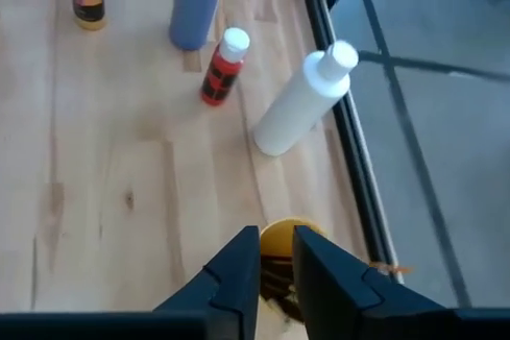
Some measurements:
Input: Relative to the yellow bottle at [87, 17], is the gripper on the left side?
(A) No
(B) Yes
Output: A
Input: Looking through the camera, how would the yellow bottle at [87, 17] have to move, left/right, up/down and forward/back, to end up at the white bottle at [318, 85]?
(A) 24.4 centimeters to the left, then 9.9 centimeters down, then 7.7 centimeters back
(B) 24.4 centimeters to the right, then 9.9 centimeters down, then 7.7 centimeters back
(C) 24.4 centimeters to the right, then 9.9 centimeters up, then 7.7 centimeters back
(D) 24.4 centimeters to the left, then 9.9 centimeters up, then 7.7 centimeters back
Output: B
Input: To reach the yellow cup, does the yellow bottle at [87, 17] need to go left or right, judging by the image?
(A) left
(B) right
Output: B
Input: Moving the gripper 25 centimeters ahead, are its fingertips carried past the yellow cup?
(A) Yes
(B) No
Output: A
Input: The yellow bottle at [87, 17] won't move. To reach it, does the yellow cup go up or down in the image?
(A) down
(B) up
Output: B
